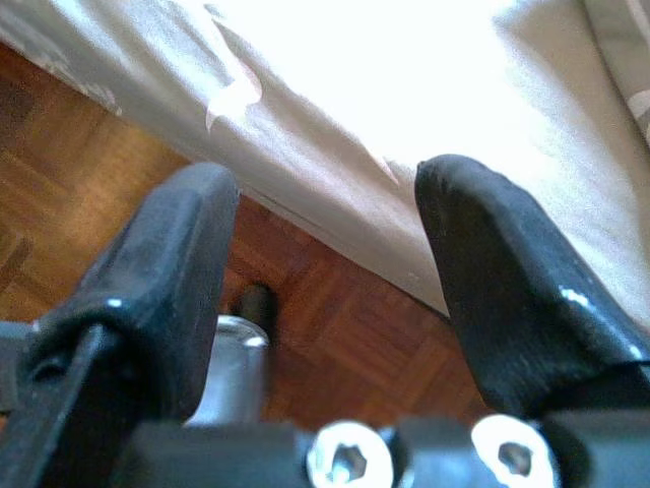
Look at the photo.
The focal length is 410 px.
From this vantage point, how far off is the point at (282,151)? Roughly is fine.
28 cm.
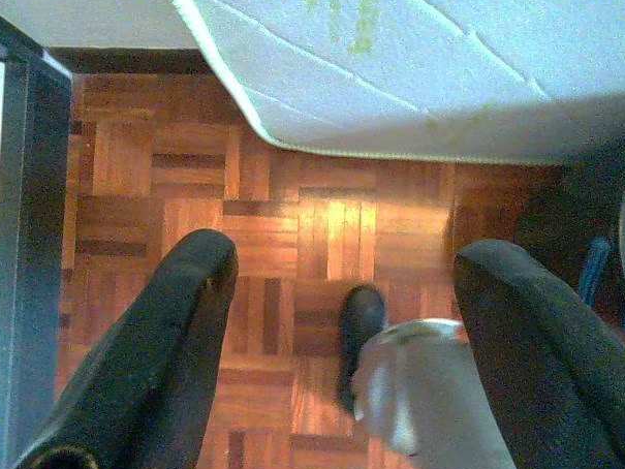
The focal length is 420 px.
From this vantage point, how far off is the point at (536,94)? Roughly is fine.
38 cm.
